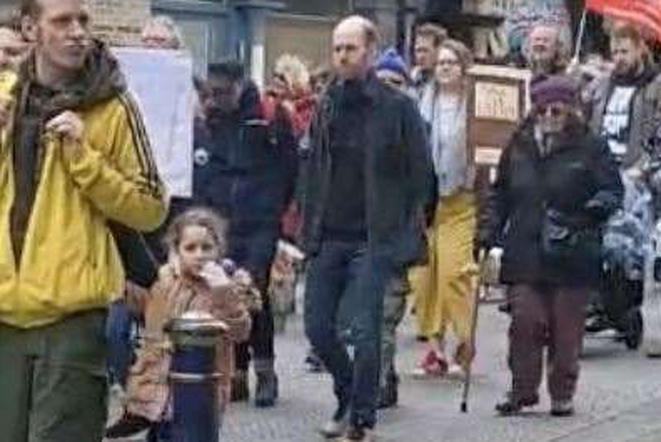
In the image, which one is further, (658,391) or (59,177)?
(658,391)

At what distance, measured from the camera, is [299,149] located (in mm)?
13179

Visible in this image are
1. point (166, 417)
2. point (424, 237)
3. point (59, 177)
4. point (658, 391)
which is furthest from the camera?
point (658, 391)

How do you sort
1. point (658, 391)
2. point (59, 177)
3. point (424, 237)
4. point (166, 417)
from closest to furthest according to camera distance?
point (59, 177) < point (166, 417) < point (424, 237) < point (658, 391)

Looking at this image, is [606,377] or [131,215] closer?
[131,215]

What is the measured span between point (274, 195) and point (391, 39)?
41.8 feet

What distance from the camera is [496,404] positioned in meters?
13.0

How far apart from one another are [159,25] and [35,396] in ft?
17.2

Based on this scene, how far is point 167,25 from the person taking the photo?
40.4 ft

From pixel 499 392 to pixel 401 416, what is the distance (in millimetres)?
1192

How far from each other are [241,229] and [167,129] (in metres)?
1.64

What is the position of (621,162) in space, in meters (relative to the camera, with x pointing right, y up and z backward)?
(1.83, 0.37, -15.62)

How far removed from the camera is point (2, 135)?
7.29m

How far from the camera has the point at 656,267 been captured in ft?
51.6

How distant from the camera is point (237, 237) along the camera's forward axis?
12884 mm

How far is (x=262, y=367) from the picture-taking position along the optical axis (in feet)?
42.1

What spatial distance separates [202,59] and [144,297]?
1425 centimetres

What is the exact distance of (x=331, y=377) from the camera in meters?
13.2

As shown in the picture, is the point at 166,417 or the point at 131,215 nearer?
the point at 131,215

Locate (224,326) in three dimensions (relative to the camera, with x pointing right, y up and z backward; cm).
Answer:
(-33, -33, -768)

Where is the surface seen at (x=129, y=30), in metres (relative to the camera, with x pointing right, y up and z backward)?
(-1.86, 1.76, -22.95)

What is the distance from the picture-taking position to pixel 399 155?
37.2ft

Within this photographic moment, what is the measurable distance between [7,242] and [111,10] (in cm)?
1607
